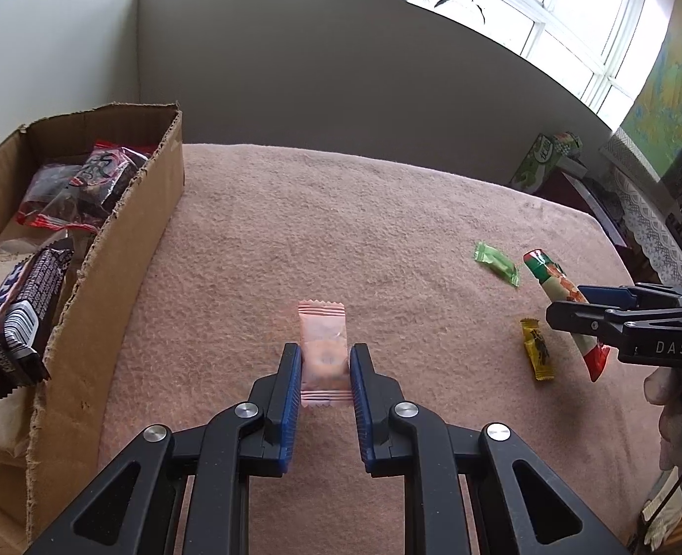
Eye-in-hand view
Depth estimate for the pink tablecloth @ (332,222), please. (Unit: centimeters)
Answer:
20.8 cm, roughly.
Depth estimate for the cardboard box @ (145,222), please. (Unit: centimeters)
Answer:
12.8 cm, roughly.
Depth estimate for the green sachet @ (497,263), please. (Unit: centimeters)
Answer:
22.7 cm, roughly.
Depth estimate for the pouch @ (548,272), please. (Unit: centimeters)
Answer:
17.0 cm, roughly.
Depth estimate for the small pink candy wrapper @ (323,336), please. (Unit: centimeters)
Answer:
12.7 cm, roughly.
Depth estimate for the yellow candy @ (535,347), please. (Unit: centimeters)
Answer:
17.8 cm, roughly.
